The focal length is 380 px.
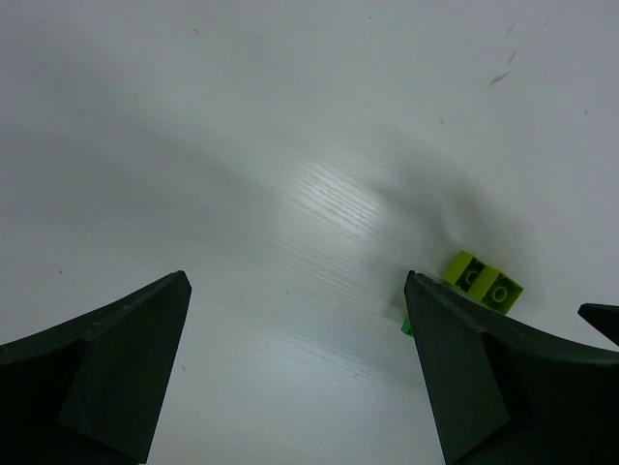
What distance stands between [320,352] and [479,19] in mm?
311

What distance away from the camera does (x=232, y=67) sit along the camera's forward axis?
0.912ft

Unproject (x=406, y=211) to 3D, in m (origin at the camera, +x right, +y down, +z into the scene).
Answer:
(0.081, -0.018, 0.328)

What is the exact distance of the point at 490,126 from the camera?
0.328 m

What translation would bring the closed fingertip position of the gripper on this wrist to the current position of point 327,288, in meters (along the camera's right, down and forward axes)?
(0.019, 0.029, 0.179)

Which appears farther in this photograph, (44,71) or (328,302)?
(328,302)

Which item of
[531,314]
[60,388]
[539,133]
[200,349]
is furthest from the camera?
[531,314]

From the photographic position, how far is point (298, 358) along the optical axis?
1.103ft

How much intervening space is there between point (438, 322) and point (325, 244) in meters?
0.209

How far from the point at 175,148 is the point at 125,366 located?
213 millimetres

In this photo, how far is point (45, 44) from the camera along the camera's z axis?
0.252 m

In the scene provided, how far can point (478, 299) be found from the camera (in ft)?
1.041

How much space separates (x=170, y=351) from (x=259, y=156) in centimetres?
19.1

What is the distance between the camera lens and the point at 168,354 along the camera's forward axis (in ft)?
0.426

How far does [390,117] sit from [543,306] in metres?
0.248

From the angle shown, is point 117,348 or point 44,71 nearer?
point 117,348

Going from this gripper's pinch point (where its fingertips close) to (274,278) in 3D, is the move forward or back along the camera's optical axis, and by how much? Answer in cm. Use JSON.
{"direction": "forward", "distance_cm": 16.8}

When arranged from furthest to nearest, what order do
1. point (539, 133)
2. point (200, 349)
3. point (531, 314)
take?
point (531, 314) → point (539, 133) → point (200, 349)

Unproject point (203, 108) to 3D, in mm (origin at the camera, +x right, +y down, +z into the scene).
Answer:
(-81, -92, 280)

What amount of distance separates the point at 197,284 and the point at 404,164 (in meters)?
0.198

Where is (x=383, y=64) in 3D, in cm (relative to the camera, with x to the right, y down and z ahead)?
(5.6, -13.4, 30.0)

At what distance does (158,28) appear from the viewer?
0.864 feet

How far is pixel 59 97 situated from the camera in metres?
0.260

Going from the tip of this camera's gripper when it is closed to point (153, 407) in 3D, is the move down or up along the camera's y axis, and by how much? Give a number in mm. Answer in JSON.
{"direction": "down", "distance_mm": 36}

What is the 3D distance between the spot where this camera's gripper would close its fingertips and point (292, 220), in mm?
163

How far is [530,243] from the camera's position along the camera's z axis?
361mm

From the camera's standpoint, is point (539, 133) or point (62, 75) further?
point (539, 133)
